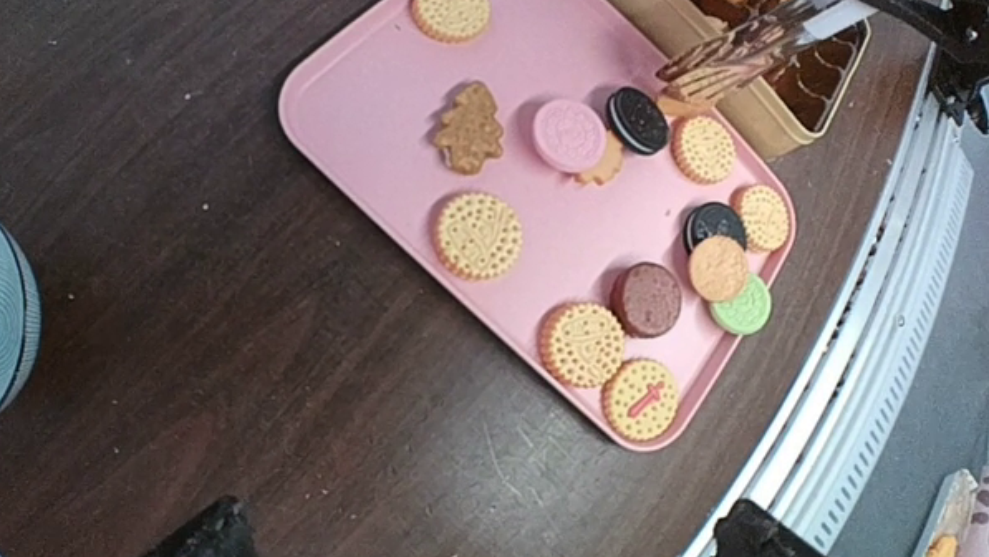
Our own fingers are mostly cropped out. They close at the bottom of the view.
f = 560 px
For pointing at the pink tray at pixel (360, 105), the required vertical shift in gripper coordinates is up.
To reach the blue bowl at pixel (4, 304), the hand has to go left.
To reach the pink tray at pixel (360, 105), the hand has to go left.
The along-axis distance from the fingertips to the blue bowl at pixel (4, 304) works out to 95 mm.
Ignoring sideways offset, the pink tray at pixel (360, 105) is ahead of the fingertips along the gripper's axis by 247 mm.
